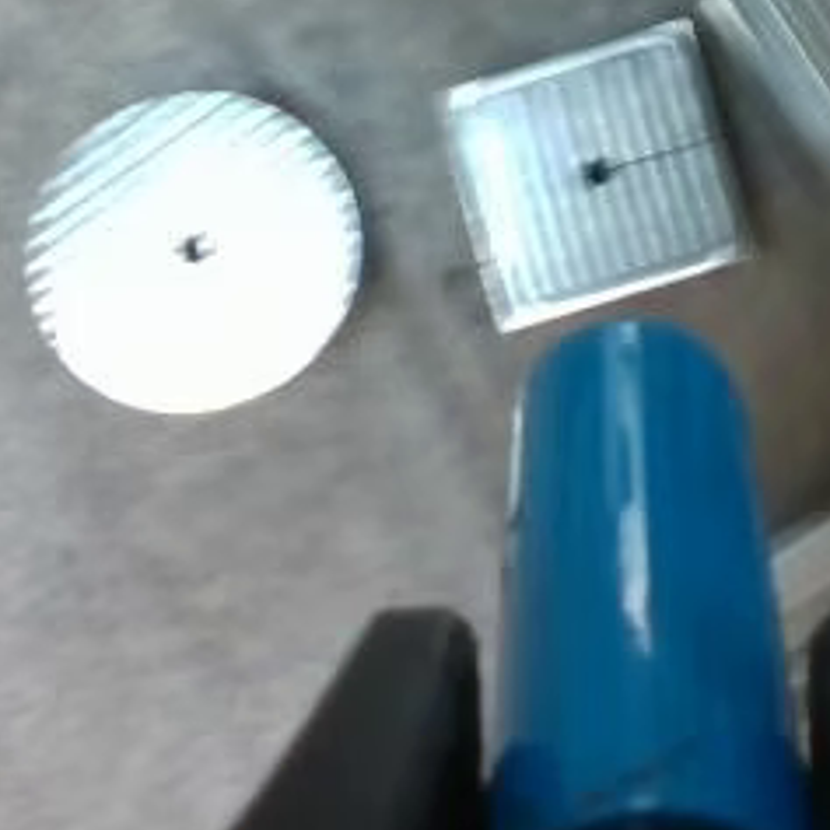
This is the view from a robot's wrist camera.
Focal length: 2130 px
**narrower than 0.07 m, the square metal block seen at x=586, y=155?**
yes

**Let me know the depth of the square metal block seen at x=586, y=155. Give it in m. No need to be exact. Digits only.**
0.33

